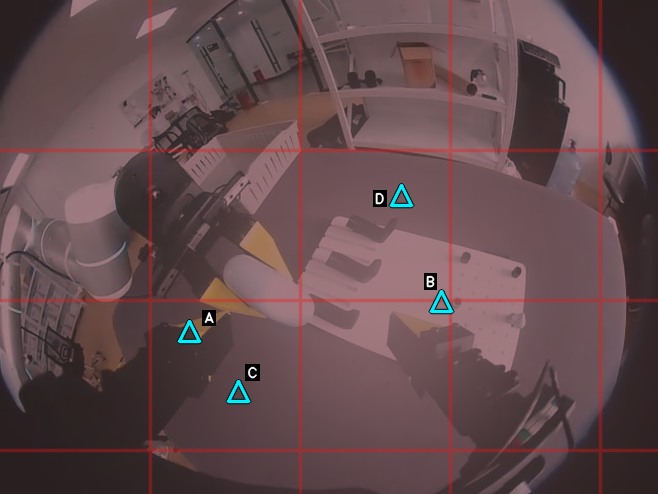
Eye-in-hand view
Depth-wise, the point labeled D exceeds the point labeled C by 4.0 inches.
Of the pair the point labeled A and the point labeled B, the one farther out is the point labeled B.
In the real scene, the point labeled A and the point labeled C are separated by 9.2 inches, point to point.
